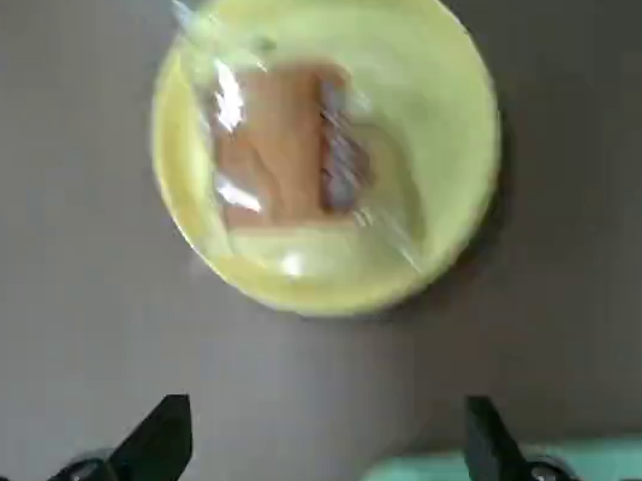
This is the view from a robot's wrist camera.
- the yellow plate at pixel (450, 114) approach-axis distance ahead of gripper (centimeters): 11
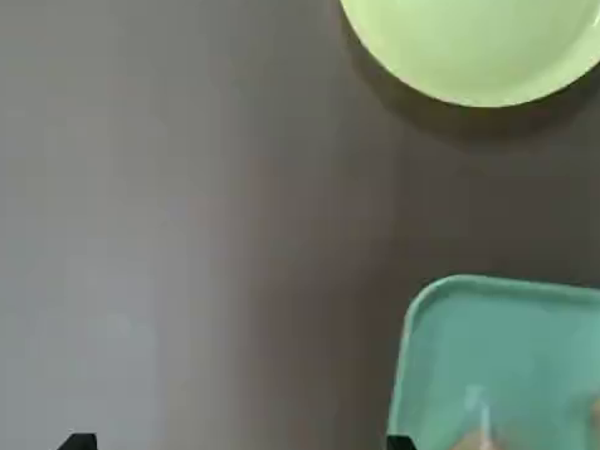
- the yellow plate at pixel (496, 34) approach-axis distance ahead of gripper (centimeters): 17
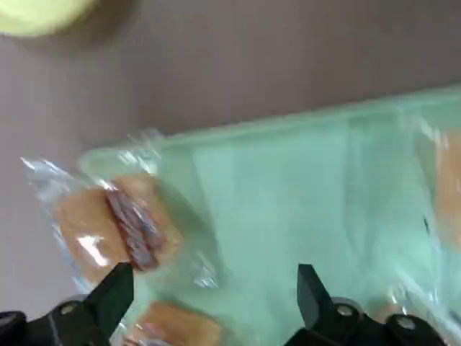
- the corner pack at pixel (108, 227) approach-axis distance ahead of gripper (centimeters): 5
